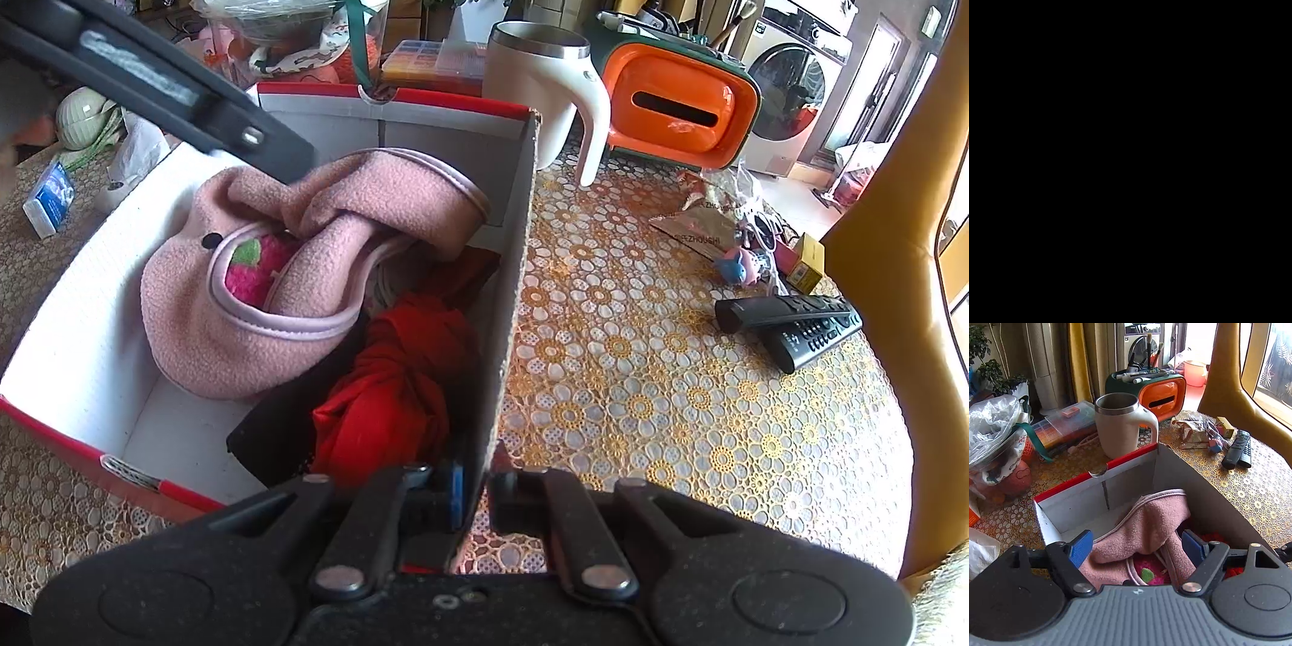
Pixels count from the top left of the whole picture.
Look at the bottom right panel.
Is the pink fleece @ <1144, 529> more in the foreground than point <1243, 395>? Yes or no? yes
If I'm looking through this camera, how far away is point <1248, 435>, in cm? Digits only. 44
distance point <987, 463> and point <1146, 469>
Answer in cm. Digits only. 30
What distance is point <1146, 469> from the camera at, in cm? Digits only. 31
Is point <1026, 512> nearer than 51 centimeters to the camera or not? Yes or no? yes
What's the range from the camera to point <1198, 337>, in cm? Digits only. 194
